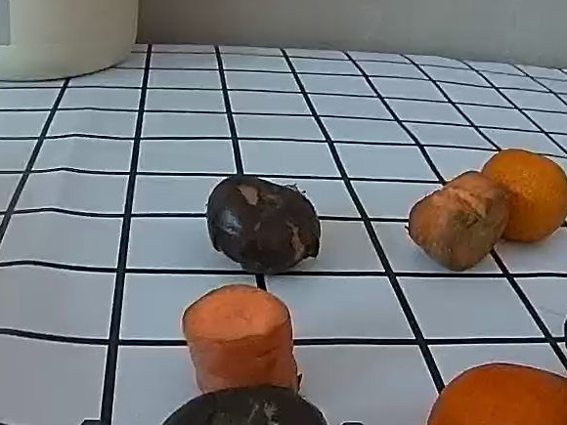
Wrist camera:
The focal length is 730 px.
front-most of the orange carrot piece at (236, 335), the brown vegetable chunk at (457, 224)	the orange carrot piece
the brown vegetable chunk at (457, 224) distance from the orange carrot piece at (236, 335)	10.5 cm
